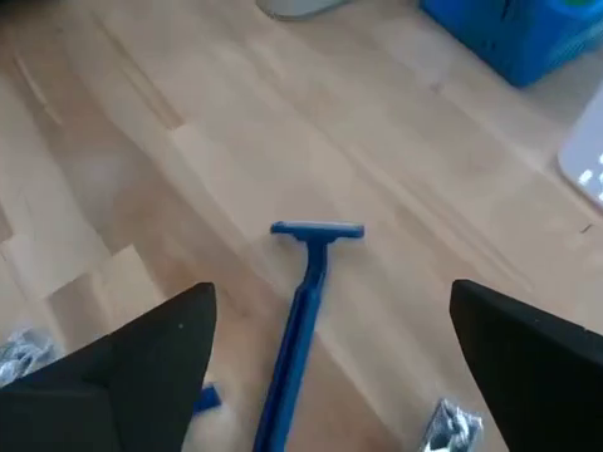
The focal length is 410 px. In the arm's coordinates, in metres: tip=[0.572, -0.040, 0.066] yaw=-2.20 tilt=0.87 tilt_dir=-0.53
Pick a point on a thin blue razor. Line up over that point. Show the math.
Thin blue razor: pixel (297, 313)
Where the gripper would land: (344, 348)
Offset right in the picture ≈ -0.019 m
Offset up in the picture ≈ 0.013 m
Picture right, in the arm's axes = (cos(yaw), sin(yaw)) = (cos(-2.20), sin(-2.20)) = (-0.589, -0.808)
Picture up, in the arm's axes = (-sin(yaw), cos(yaw)) = (0.808, -0.589)
Move = offset right × picture right + offset up × picture up = -0.019 × (-0.589, -0.808) + 0.013 × (0.808, -0.589) = (0.022, 0.008) m
Target = tip + move = (0.572, -0.040) + (0.022, 0.008) = (0.594, -0.032) m
Distance to move = √(0.022² + 0.008²) = 0.023 m
Lined up before moving (within 0.02 m)? 0.023 ≥ 0.02, so no
